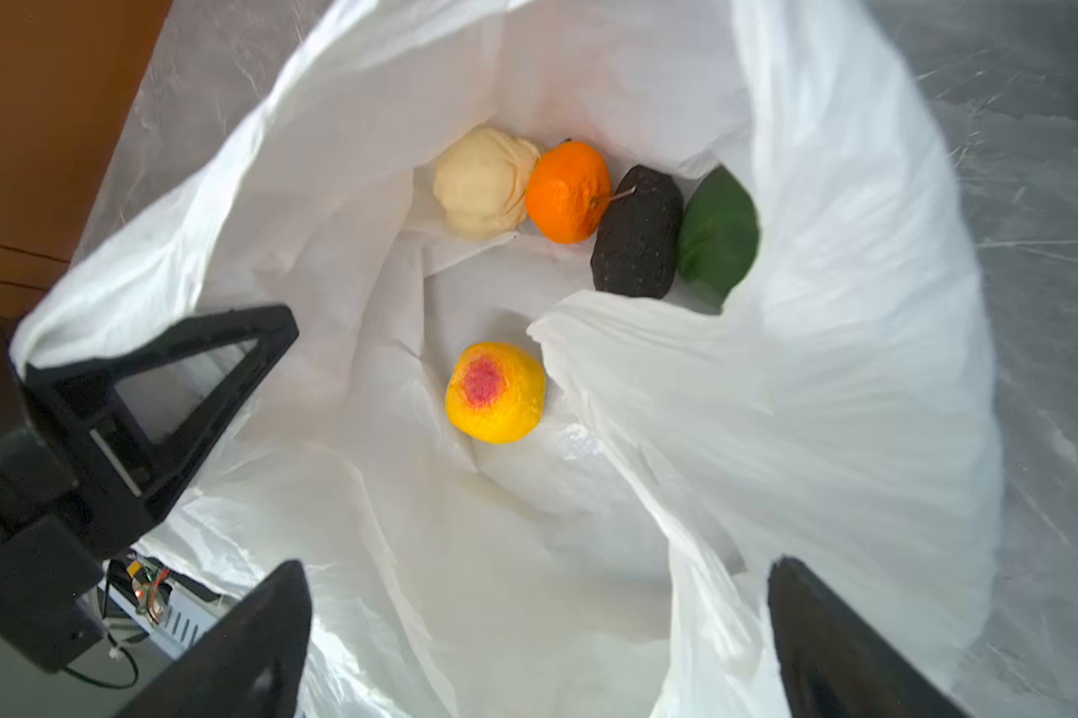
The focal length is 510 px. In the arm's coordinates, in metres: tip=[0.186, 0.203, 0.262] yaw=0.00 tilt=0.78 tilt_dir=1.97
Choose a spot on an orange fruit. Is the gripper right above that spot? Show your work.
Orange fruit: pixel (568, 190)
Going straight down, the gripper lands at: (672, 472)
Offset right in the image ~ -0.048 m
Offset up in the image ~ 0.162 m
Image right, in the arm's axes = (cos(yaw), sin(yaw)) = (cos(0.00), sin(0.00)) = (1.000, 0.000)
Image up, in the arm's axes = (-sin(yaw), cos(yaw)) = (0.000, 1.000)
Move = offset right * image right + offset up * image up = -0.048 * (1.000, 0.000) + 0.162 * (0.000, 1.000) = (-0.048, 0.162) m
Target = tip + move = (0.186, 0.203) + (-0.048, 0.162) = (0.138, 0.365) m
Length of the move = sqrt((-0.048)**2 + 0.162**2) = 0.169 m
Lined up (within 0.02 m)? 0.169 >= 0.02, so no
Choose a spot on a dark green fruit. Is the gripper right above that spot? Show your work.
Dark green fruit: pixel (719, 225)
Going straight down, the gripper lands at: (672, 472)
Offset right in the image ~ 0.039 m
Offset up in the image ~ 0.127 m
Image right, in the arm's axes = (cos(yaw), sin(yaw)) = (cos(0.00), sin(0.00)) = (1.000, 0.000)
Image up, in the arm's axes = (-sin(yaw), cos(yaw)) = (0.000, 1.000)
Move = offset right * image right + offset up * image up = 0.039 * (1.000, 0.000) + 0.127 * (0.000, 1.000) = (0.039, 0.127) m
Target = tip + move = (0.186, 0.203) + (0.039, 0.127) = (0.225, 0.330) m
Length of the move = sqrt(0.039**2 + 0.127**2) = 0.133 m
Lined up (within 0.02 m)? 0.133 >= 0.02, so no
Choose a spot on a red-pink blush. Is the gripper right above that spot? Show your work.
Red-pink blush: pixel (482, 373)
Going straight down, the gripper lands at: (672, 472)
Offset right in the image ~ -0.105 m
Offset up in the image ~ 0.056 m
Image right, in the arm's axes = (cos(yaw), sin(yaw)) = (cos(0.00), sin(0.00)) = (1.000, 0.000)
Image up, in the arm's axes = (-sin(yaw), cos(yaw)) = (0.000, 1.000)
Move = offset right * image right + offset up * image up = -0.105 * (1.000, 0.000) + 0.056 * (0.000, 1.000) = (-0.105, 0.056) m
Target = tip + move = (0.186, 0.203) + (-0.105, 0.056) = (0.081, 0.259) m
Length of the move = sqrt((-0.105)**2 + 0.056**2) = 0.119 m
Lined up (within 0.02 m)? 0.119 >= 0.02, so no
